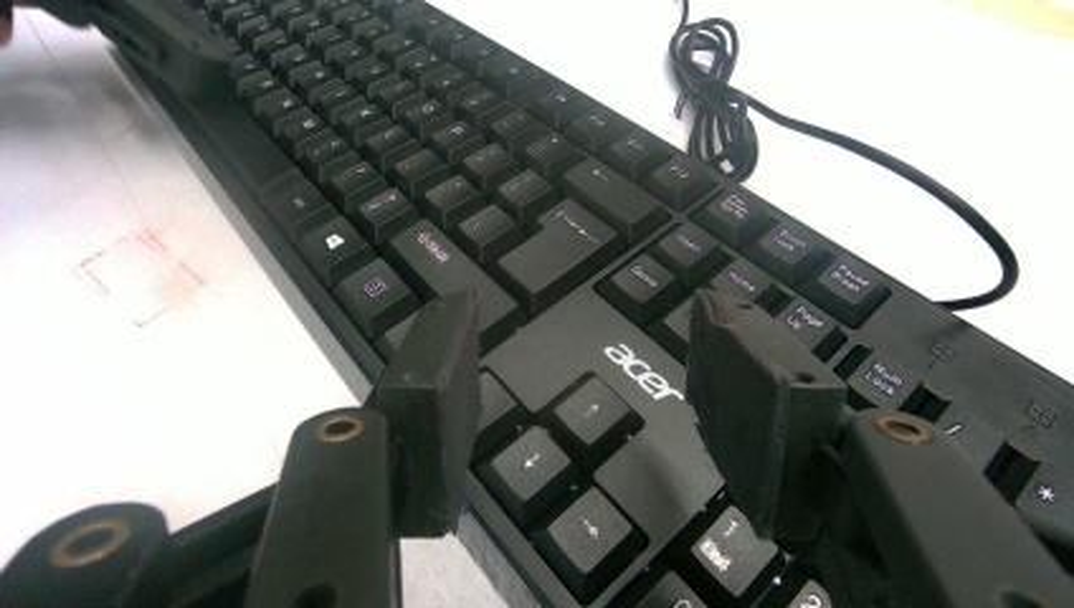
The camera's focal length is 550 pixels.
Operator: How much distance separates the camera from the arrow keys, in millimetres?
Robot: 123 mm.
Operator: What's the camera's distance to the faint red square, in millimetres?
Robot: 185 mm.
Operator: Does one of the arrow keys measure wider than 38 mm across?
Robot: No.
